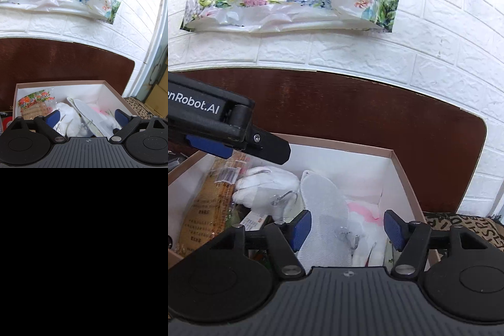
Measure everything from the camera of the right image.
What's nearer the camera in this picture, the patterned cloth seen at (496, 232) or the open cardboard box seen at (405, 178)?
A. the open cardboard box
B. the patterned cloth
A
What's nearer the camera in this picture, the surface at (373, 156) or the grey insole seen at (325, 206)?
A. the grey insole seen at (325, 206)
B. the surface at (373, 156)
A
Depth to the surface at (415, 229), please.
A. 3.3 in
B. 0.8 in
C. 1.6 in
A
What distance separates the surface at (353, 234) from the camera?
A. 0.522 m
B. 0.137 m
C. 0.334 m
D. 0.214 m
D
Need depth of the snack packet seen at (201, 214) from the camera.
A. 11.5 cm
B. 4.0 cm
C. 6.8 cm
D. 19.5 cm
D
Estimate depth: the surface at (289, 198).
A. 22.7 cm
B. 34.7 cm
A
